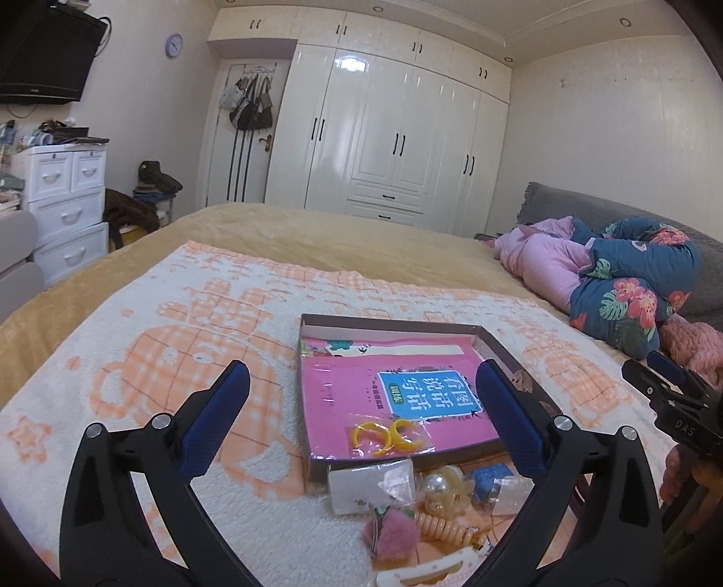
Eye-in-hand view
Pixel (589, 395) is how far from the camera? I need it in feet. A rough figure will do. Around 1 foot.
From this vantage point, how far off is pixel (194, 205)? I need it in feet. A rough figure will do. Around 9 feet.
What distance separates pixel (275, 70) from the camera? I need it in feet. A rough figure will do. Around 8 feet.
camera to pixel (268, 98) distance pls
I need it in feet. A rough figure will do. Around 8 feet.
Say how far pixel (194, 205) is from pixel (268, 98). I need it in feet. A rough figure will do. Around 5 feet.
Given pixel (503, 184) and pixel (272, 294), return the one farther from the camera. Pixel (503, 184).
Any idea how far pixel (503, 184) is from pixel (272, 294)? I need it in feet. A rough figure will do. Around 10 feet.
